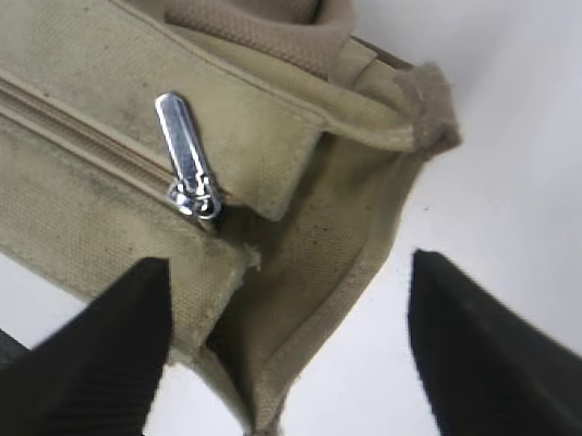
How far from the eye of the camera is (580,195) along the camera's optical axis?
0.288m

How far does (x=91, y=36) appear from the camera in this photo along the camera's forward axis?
14.6 cm

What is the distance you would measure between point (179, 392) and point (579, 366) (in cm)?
33.5

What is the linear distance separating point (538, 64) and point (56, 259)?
253 mm

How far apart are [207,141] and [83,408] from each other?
8.4 cm

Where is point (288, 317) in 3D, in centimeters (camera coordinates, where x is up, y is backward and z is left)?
(-3.2, -17.2, 0.1)

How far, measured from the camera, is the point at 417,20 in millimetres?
292

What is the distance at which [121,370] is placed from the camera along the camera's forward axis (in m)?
0.093

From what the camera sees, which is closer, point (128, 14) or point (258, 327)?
point (128, 14)

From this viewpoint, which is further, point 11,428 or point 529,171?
point 529,171

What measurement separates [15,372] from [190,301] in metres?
0.075

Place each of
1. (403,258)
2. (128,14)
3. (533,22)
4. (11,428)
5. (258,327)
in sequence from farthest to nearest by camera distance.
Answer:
(403,258) > (533,22) > (258,327) > (128,14) > (11,428)

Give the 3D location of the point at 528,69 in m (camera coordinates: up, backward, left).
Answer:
(0.080, -0.283, -0.127)

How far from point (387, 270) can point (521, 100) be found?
12.2 cm

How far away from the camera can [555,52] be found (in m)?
0.278

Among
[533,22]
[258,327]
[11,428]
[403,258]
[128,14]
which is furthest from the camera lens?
[403,258]

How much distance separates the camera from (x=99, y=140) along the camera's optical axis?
0.486 ft

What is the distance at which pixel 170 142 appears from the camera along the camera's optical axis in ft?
0.479

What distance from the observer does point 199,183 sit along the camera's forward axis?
14.7 centimetres

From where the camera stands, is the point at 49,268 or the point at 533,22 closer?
the point at 49,268

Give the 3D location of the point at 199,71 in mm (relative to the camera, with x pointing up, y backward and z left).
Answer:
(40, -143, 25)

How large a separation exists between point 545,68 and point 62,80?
0.793 feet

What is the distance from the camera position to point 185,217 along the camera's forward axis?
0.495 ft
